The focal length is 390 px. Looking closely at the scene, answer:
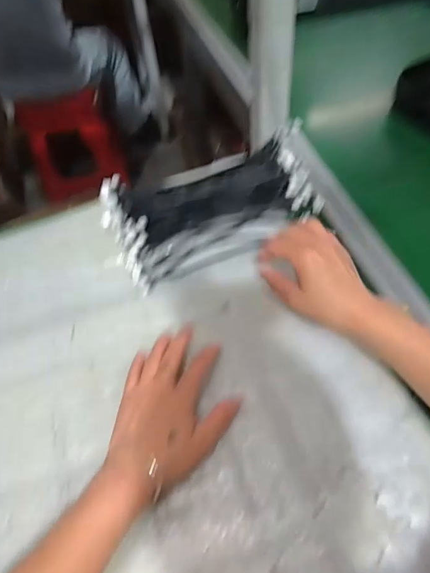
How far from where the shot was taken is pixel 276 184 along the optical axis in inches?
21.00

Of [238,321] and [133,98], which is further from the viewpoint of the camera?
[133,98]

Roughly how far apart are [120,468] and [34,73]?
56.70 inches

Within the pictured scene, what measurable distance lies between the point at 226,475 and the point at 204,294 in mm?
200

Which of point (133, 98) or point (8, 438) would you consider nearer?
point (8, 438)

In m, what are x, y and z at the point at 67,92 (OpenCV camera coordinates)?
(-0.523, -0.685, 1.407)

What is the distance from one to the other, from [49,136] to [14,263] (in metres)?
1.161

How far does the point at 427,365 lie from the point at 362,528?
0.476ft

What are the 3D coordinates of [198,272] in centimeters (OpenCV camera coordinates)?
(-2.0, -1.7, 48.6)

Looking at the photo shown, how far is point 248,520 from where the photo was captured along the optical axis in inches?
12.86

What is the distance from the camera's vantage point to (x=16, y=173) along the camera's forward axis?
193.5cm

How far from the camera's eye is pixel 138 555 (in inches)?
12.60

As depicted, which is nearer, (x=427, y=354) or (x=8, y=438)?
(x=427, y=354)

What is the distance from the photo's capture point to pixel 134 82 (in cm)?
186.1

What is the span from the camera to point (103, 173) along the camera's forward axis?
5.157 ft

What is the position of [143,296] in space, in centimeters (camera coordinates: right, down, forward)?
(-8.6, 1.2, 46.9)

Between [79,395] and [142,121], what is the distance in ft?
6.082

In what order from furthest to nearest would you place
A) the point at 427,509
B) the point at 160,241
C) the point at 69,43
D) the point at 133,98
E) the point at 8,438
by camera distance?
1. the point at 133,98
2. the point at 69,43
3. the point at 160,241
4. the point at 8,438
5. the point at 427,509

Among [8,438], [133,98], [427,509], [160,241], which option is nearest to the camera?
[427,509]

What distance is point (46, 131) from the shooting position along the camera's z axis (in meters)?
1.480

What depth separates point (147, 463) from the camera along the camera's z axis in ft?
1.068

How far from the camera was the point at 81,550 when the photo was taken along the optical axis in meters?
0.285

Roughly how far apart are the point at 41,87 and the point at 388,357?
148.1cm
